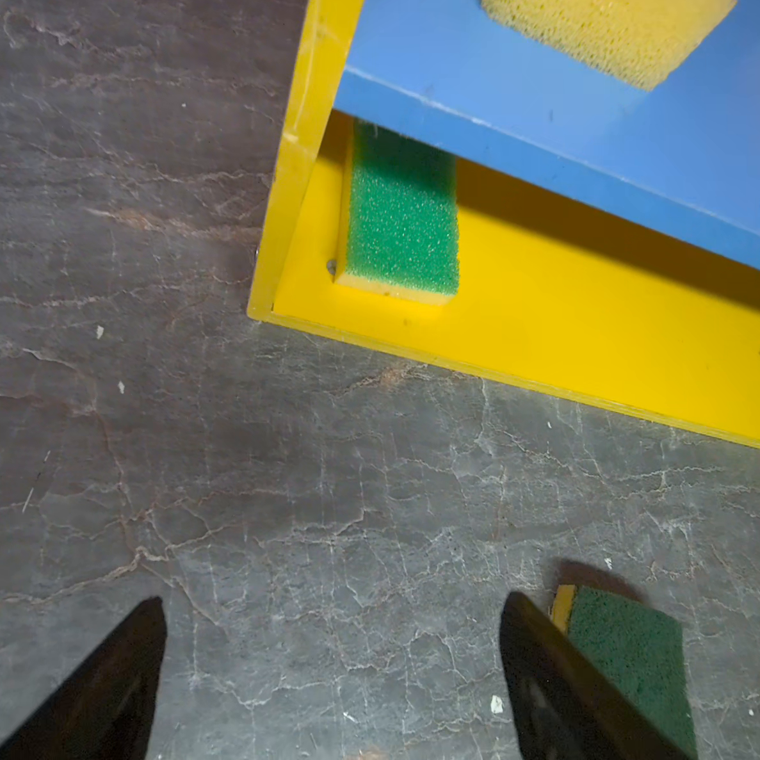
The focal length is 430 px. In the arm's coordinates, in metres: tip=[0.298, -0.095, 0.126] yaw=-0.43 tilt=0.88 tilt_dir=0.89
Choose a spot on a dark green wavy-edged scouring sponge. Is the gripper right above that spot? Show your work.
Dark green wavy-edged scouring sponge: at (399, 195)
Spot straight below the gripper: (261, 584)
Offset right in the image ≈ 0.064 m
Offset up in the image ≈ 0.192 m
Image right, in the arm's axes = (cos(yaw), sin(yaw)) = (cos(-0.43), sin(-0.43)) = (0.909, -0.417)
Image up, in the arm's axes = (-sin(yaw), cos(yaw)) = (0.417, 0.909)
Move = offset right × image right + offset up × image up = 0.064 × (0.909, -0.417) + 0.192 × (0.417, 0.909) = (0.138, 0.148) m
Goal = tip + move = (0.298, -0.095) + (0.138, 0.148) = (0.436, 0.053) m
Distance to move = √(0.138² + 0.148²) = 0.202 m
Lined up (within 0.02 m)? 0.202 ≥ 0.02, so no
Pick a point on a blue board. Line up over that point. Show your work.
Blue board: at (723, 145)
Spot straight below the gripper: (261, 584)
Offset right in the image ≈ 0.134 m
Offset up in the image ≈ 0.136 m
Image right, in the arm's axes = (cos(yaw), sin(yaw)) = (cos(-0.43), sin(-0.43)) = (0.909, -0.417)
Image up, in the arm's axes = (-sin(yaw), cos(yaw)) = (0.417, 0.909)
Move = offset right × image right + offset up × image up = 0.134 × (0.909, -0.417) + 0.136 × (0.417, 0.909) = (0.179, 0.068) m
Goal = tip + move = (0.298, -0.095) + (0.179, 0.068) = (0.477, -0.027) m
Distance to move = √(0.179² + 0.068²) = 0.191 m
Already lined up (within 0.02 m)? 0.191 ≥ 0.02, so no
